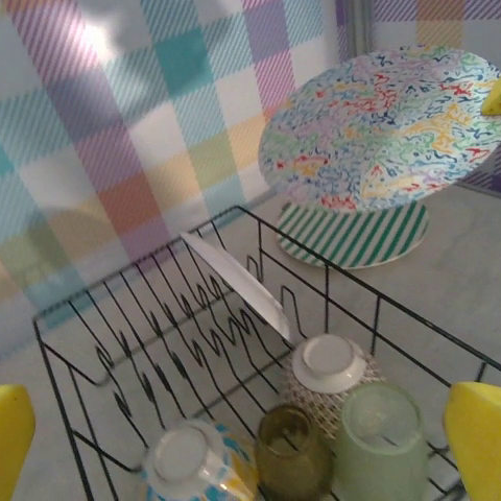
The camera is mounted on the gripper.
Prompt: In the camera view, does sliding the amber cup at (291,445) away from the pale-green cup at (380,434) mean moving it left or right?
Response: left

Prompt: Which side edge of the image is the pale-green cup at (380,434) not nearer to than the amber cup at (291,445), right or left?
Response: left

